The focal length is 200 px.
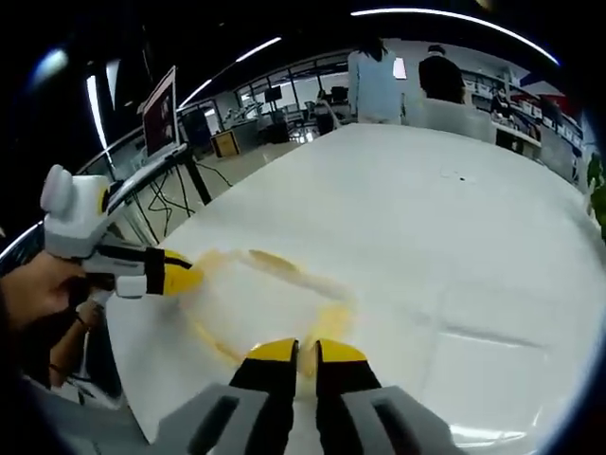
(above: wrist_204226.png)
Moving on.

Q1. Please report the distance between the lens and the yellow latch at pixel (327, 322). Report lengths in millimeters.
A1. 158

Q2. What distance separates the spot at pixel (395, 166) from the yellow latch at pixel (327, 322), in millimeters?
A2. 363

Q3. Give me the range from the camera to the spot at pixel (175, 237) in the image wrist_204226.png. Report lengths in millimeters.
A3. 341

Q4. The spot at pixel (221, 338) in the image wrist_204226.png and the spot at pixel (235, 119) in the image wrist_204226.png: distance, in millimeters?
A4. 4849

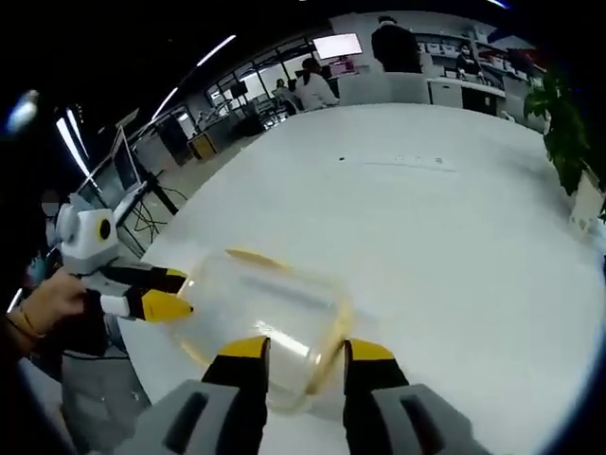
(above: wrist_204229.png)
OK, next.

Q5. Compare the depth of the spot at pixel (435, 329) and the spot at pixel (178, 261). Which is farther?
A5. spot at pixel (178, 261)

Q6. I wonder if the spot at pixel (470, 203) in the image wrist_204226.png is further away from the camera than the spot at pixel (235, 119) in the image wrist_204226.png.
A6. No

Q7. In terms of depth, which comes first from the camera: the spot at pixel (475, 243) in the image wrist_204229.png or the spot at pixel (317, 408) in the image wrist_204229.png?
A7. spot at pixel (317, 408) in the image wrist_204229.png

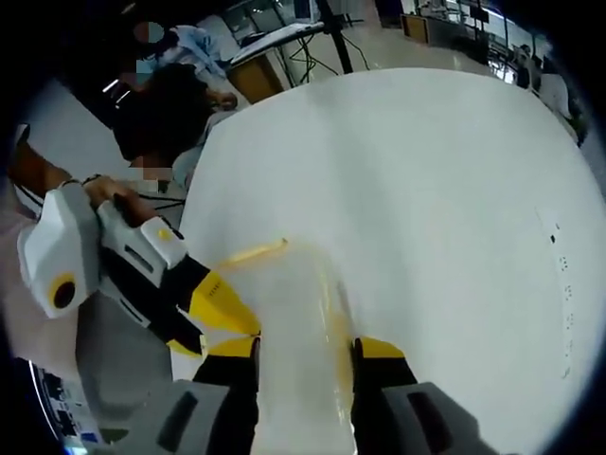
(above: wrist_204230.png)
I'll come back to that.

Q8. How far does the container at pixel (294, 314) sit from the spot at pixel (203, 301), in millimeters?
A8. 115

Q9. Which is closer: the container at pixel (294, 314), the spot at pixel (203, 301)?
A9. spot at pixel (203, 301)

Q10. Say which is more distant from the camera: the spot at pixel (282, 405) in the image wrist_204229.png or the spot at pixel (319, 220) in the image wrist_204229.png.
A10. spot at pixel (319, 220) in the image wrist_204229.png

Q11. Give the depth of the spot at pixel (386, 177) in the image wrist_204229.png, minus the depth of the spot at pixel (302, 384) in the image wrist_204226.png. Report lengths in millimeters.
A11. 201

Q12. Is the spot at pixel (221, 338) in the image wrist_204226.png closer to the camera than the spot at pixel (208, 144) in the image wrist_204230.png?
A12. Yes

